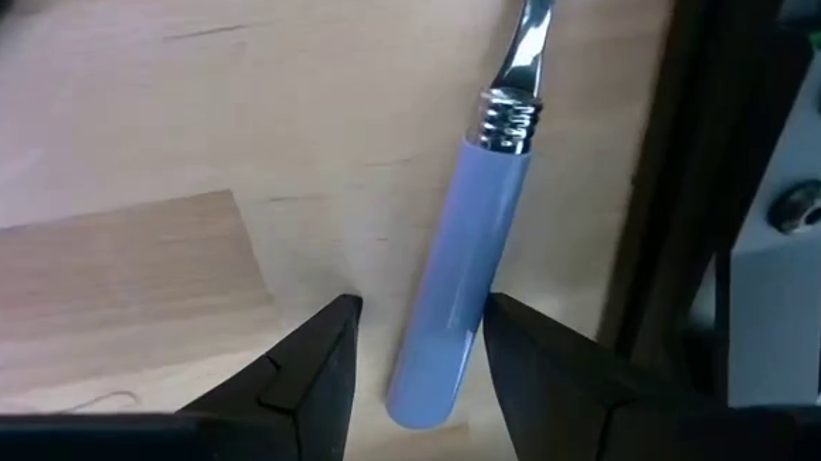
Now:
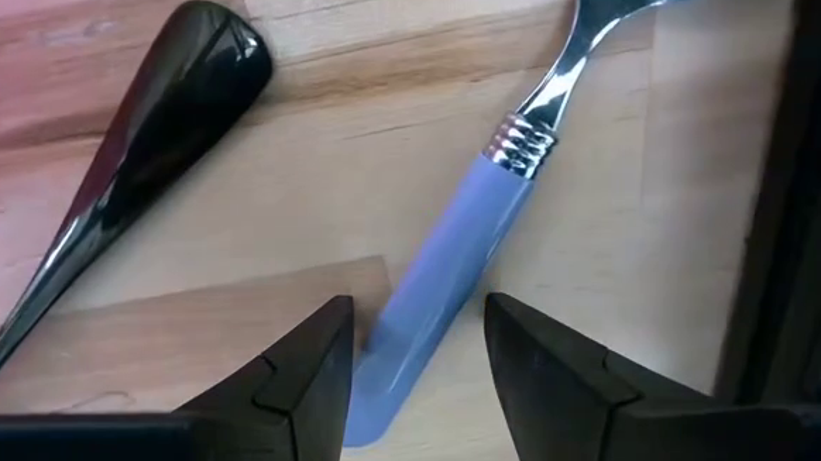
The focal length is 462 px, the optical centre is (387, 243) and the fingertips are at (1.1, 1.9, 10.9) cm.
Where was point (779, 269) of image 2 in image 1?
[661, 211]
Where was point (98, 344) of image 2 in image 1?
out of view
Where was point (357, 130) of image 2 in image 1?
[179, 28]
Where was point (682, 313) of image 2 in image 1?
[569, 259]
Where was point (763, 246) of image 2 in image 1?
[647, 183]
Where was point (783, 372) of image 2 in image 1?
[657, 320]
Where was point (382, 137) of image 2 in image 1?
[214, 40]
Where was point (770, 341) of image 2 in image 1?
[648, 288]
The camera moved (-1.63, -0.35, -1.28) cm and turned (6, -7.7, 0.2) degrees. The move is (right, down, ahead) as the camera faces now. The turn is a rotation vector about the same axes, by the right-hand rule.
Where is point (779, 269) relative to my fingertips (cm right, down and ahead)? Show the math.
In image 1: (661, 211)
Lens distortion: small, but the shift is too small to rely on once the turn is undone
Estimated depth: about 9.7 cm
Right of the camera: about 8.4 cm
Down from the camera: about 0.6 cm
Offset = (right, down, depth) - fingertips = (8.4, 0.6, 9.7) - (1.1, 1.9, 10.9) = (7.3, -1.3, -1.2) cm
Between the fingers? no
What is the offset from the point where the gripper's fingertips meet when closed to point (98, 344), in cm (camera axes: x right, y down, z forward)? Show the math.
In image 1: out of view, so can't triangulate
Estimated depth: about 11.1 cm
Right of the camera = (x - centre x) * depth / focal length = (98 - 387) * 11.1 / 462 = -6.9 cm
Down from the camera = (y - centre y) * depth / focal length = (344 - 243) * 11.1 / 462 = 2.4 cm
Offset = (right, down, depth) - fingertips = (-6.9, 2.4, 11.1) - (1.1, 1.9, 10.9) = (-8.0, 0.5, 0.2) cm
Between the fingers? no
